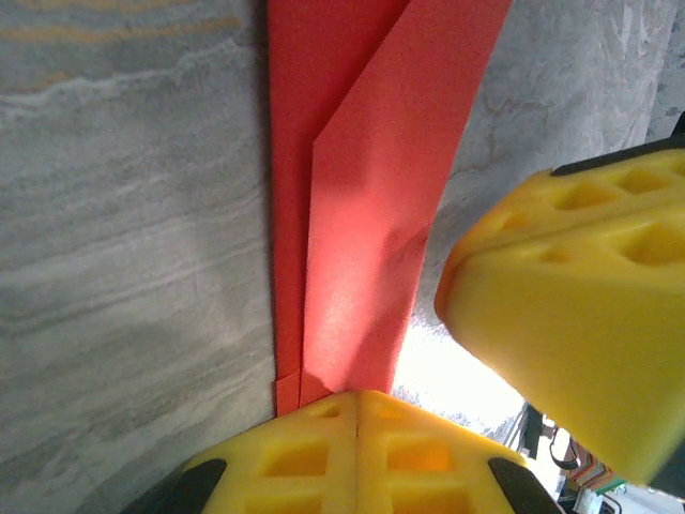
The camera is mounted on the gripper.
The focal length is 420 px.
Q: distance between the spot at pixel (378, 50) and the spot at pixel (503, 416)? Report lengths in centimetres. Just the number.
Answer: 22.3
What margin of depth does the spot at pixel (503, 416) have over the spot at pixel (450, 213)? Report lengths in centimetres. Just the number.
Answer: 11.9
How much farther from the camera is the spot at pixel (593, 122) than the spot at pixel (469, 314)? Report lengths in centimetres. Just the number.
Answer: 15.8
